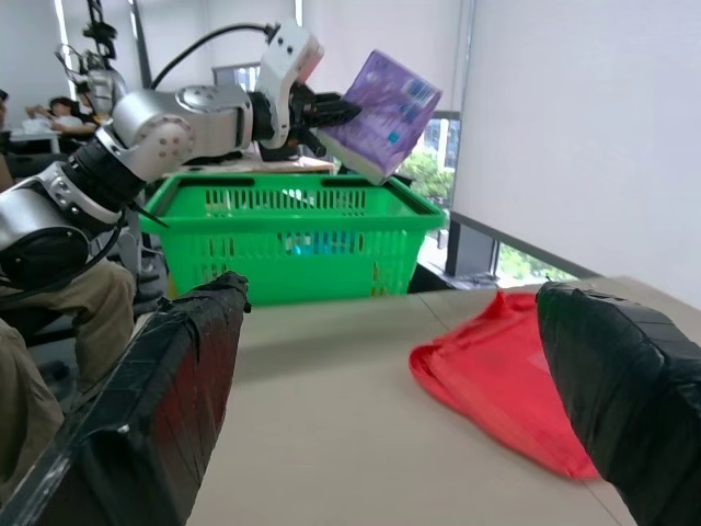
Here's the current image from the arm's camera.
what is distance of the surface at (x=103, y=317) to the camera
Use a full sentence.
Seen from the camera, the surface at (x=103, y=317) lies at a depth of 112.2 centimetres.
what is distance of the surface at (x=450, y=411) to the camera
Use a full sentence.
Seen from the camera, the surface at (x=450, y=411) lies at a depth of 40.0 centimetres.
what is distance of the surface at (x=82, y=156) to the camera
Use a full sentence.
Seen from the camera, the surface at (x=82, y=156) lies at a depth of 35.7 centimetres.
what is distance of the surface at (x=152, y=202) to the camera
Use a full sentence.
Seen from the camera, the surface at (x=152, y=202) lies at a depth of 56.6 centimetres.
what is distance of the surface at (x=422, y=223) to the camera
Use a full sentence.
Seen from the camera, the surface at (x=422, y=223) lies at a depth of 57.6 centimetres.
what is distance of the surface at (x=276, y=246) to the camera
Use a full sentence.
Seen from the camera, the surface at (x=276, y=246) lies at a depth of 56.4 centimetres.
